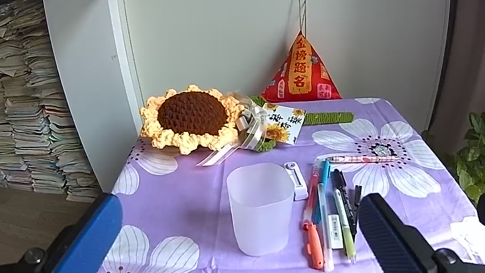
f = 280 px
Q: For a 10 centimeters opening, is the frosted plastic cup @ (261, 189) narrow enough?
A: Yes.
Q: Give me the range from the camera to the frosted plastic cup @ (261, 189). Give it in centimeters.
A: 33.7 centimeters.
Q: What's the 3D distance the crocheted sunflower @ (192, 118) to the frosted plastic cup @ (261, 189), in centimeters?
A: 21.7 centimeters.
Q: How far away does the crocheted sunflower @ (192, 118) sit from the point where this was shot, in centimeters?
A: 50.1 centimeters.
